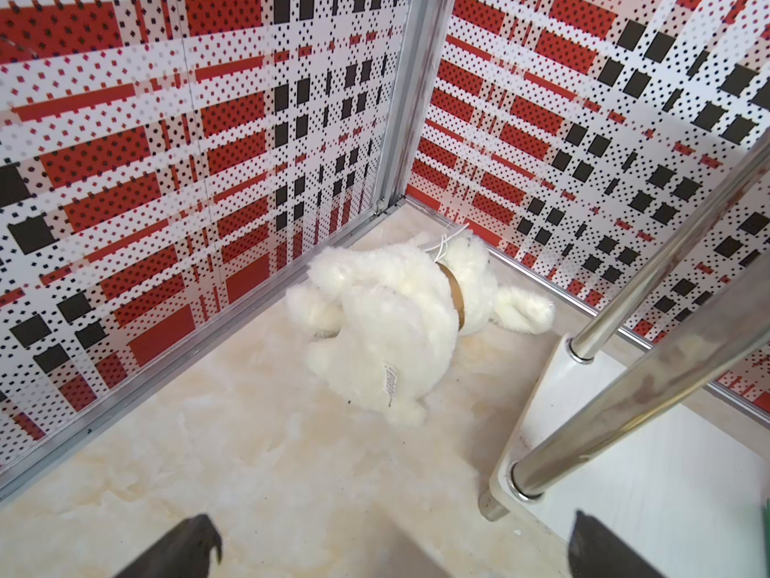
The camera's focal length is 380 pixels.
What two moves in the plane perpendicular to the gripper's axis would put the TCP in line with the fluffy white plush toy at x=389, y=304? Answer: 4mm to the right, 34mm down
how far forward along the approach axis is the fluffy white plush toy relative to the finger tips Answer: 211mm
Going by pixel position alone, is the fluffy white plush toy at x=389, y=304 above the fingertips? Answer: yes
